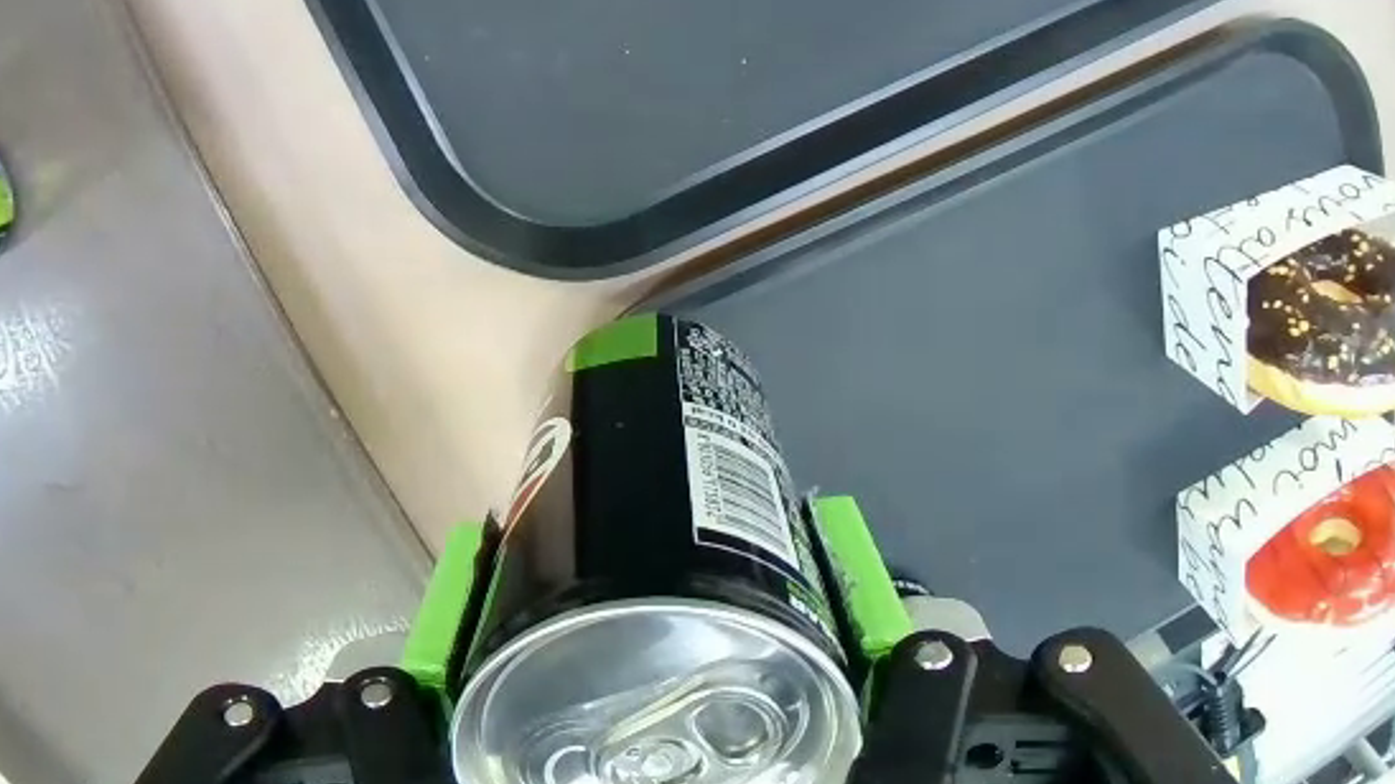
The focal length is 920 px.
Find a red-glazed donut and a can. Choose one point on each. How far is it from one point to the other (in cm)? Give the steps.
Red-glazed donut: at (1347, 558), depth ≈ 27.1 cm
Can: at (655, 698), depth ≈ 10.2 cm
Gap in the image plane ≈ 28.2 cm
Depth gap = 27.1 − 10.2 = 16.9 cm
Total distance = √(gap in the image plane² + depth gap²) = √(28.2² + 16.9²) = 32.9 cm
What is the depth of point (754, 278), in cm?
29.1
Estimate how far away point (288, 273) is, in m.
0.286
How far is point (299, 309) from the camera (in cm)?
29.0
